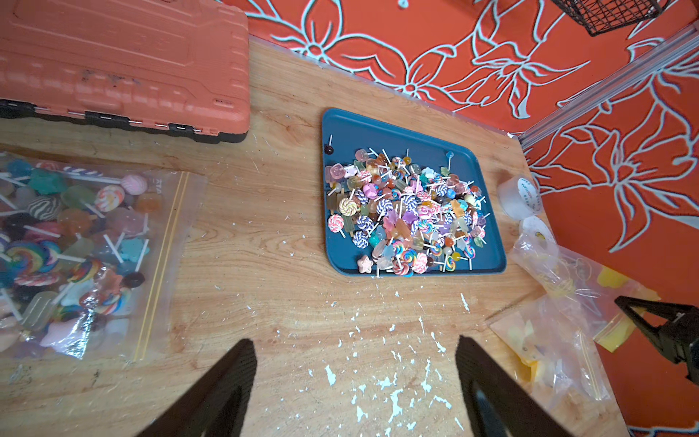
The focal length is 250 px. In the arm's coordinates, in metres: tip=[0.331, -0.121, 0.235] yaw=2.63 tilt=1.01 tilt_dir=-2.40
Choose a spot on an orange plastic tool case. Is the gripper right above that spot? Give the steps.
Orange plastic tool case: pixel (125, 63)
Going straight down, the gripper lands at: (267, 345)
Gap right in the image ~ -0.189 m
Gap up in the image ~ 0.244 m
Image right, in the arm's axes = (cos(yaw), sin(yaw)) = (cos(2.63), sin(2.63)) = (-0.872, 0.490)
Image up, in the arm's axes = (-sin(yaw), cos(yaw)) = (-0.490, -0.872)
Move = gap right * image right + gap up * image up = -0.189 * (-0.872, 0.490) + 0.244 * (-0.490, -0.872) = (0.045, -0.305) m
Target = tip + move = (0.331, -0.121) + (0.045, -0.305) = (0.376, -0.426) m
Distance to move = sqrt(0.045**2 + (-0.305)**2) = 0.308 m
Lined up (within 0.02 m)? 0.308 >= 0.02, so no
